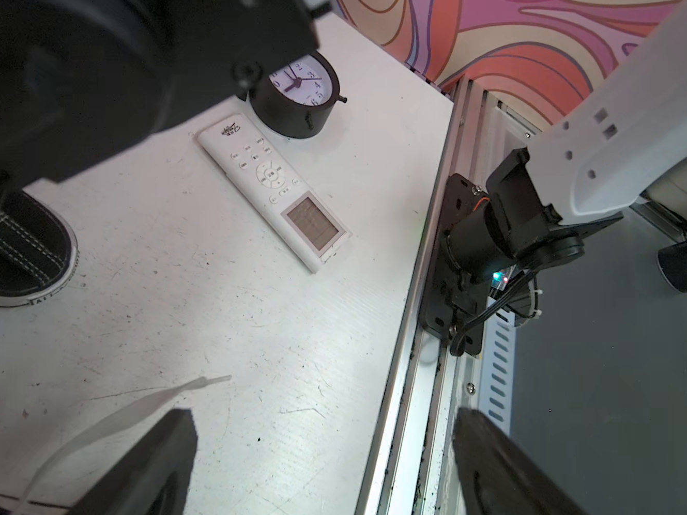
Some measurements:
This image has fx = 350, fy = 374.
1. I'm checking: the spot at (416, 511) further than 15 centimeters from the camera?
Yes
2. I'm checking: the spot at (274, 418) further than 15 centimeters from the camera?
Yes
3. I'm checking: the spot at (364, 422) further than 20 centimeters from the camera?
Yes
4. I'm checking: the spot at (87, 365) further than 50 centimeters from the camera?
No
5. I'm checking: the spot at (14, 447) further than 8 centimeters from the camera?
Yes
6. I'm checking: the spot at (645, 63) further than 11 centimeters from the camera?
Yes
7. Is the spot at (33, 327) out past 13 centimeters from the camera?
Yes
